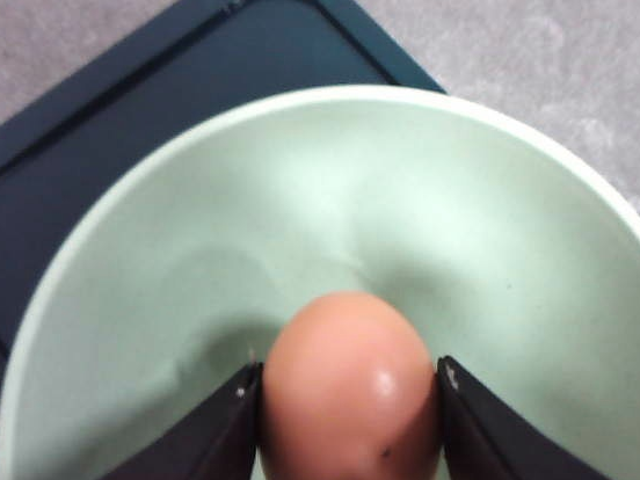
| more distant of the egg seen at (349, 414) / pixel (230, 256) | Pixel (230, 256). |
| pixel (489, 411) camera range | 9.7 centimeters. |
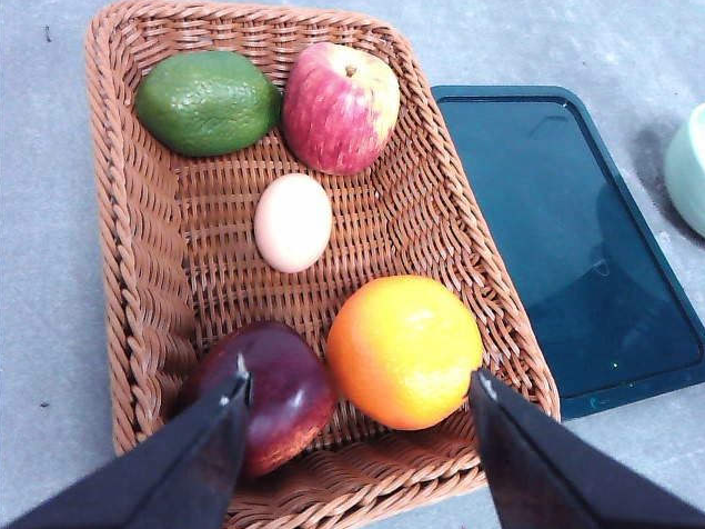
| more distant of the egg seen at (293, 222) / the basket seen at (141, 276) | The egg. |
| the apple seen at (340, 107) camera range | 28.3 centimeters. |
